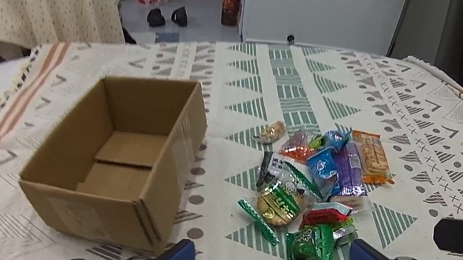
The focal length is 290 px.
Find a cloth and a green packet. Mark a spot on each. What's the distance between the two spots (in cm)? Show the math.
Cloth: at (67, 0), depth ≈ 57.5 cm
Green packet: at (312, 243), depth ≈ 27.8 cm
Gap across the image ≈ 86.1 cm
Depth gap = 57.5 − 27.8 = 29.7 cm
Distance = √(gap across the image² + depth gap²) = √(86.1² + 29.7²) = 91.1 cm
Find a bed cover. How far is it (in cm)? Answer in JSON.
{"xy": [453, 159], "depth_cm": 46.4}
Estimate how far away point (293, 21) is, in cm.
153.5
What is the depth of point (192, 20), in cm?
187.0
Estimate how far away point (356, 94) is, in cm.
56.2
